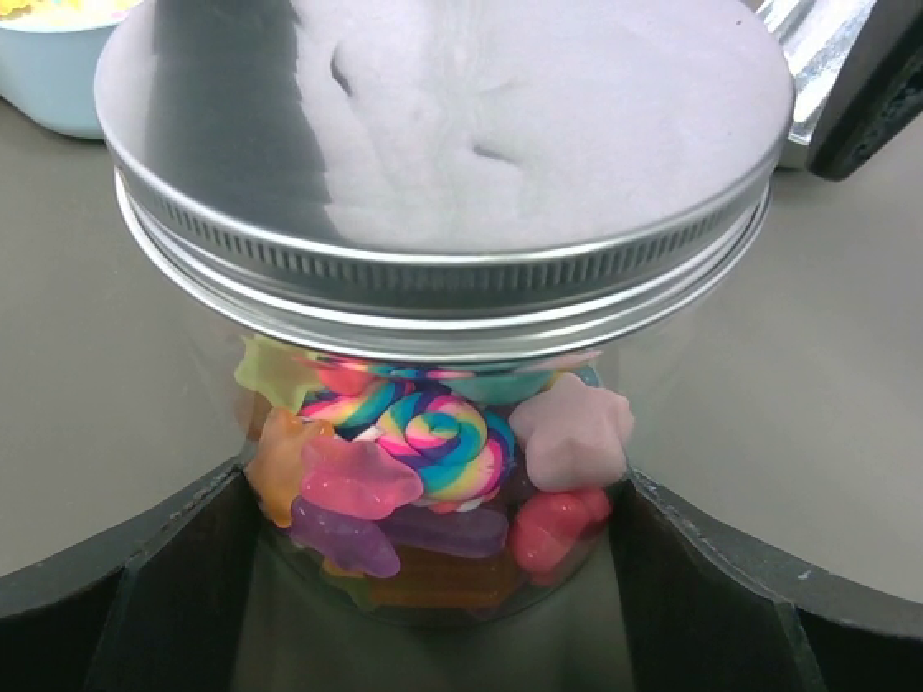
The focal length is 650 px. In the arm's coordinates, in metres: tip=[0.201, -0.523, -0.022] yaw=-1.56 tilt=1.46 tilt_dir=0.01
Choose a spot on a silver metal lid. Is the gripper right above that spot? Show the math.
Silver metal lid: pixel (448, 132)
Spot straight below the gripper: (433, 480)
Offset right in the image ≈ 0.004 m
Offset up in the image ≈ 0.001 m
Image right, in the arm's axes = (cos(yaw), sin(yaw)) = (cos(-1.56), sin(-1.56)) = (0.011, -1.000)
Image up, in the arm's axes = (-sin(yaw), cos(yaw)) = (1.000, 0.011)
Move = offset right × image right + offset up × image up = 0.004 × (0.011, -1.000) + 0.001 × (1.000, 0.011) = (0.001, -0.004) m
Goal = tip + move = (0.201, -0.523) + (0.001, -0.004) = (0.202, -0.527) m
Distance to move = √(0.001² + (-0.004)²) = 0.004 m
Lined up (within 0.02 m)? 0.004 < 0.02, so yes
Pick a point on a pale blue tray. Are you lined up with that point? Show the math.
Pale blue tray: pixel (25, 65)
Spot straight below the gripper: (433, 480)
Offset right in the image ≈ -0.128 m
Offset up in the image ≈ 0.130 m
Image right, in the arm's axes = (cos(yaw), sin(yaw)) = (cos(-1.56), sin(-1.56)) = (0.011, -1.000)
Image up, in the arm's axes = (-sin(yaw), cos(yaw)) = (1.000, 0.011)
Move = offset right × image right + offset up × image up = -0.128 × (0.011, -1.000) + 0.130 × (1.000, 0.011) = (0.129, 0.129) m
Goal = tip + move = (0.201, -0.523) + (0.129, 0.129) = (0.330, -0.394) m
Distance to move = √(0.129² + 0.129²) = 0.182 m
Lined up (within 0.02 m)? 0.182 ≥ 0.02, so no
